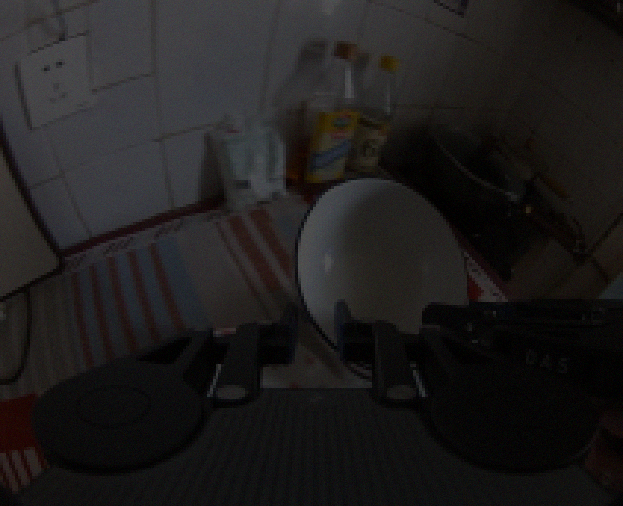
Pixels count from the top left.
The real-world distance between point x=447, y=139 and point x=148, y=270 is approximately 61cm.
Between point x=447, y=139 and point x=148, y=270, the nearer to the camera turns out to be point x=148, y=270.
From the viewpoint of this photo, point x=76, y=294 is 30cm away.
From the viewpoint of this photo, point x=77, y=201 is 31cm away.
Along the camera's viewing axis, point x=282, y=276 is 39cm out.
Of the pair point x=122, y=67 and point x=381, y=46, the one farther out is point x=381, y=46.
